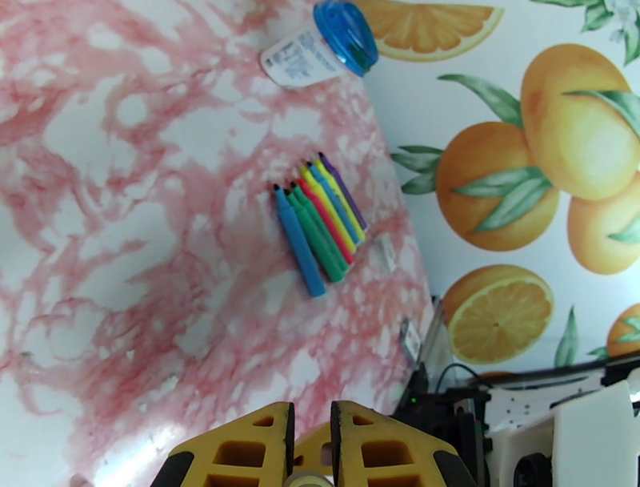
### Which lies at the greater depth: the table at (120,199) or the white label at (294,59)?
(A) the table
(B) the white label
(B) the white label

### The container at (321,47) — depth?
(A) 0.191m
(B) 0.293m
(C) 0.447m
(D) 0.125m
(B) 0.293m

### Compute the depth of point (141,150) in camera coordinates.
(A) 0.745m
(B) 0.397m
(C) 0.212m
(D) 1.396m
(C) 0.212m

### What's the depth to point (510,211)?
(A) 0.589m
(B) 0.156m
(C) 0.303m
(A) 0.589m

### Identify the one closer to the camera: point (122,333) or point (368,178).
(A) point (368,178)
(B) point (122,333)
(B) point (122,333)

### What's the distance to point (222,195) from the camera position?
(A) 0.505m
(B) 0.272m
(B) 0.272m

